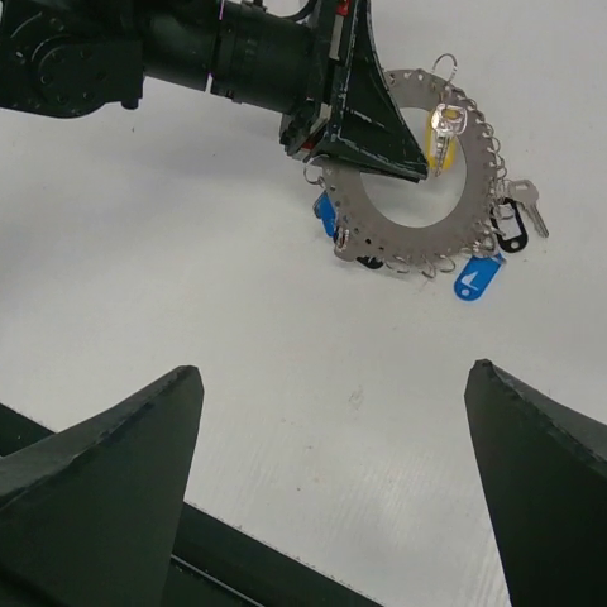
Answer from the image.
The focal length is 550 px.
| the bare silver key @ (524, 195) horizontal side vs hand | Right |
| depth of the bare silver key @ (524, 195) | 432 millimetres |
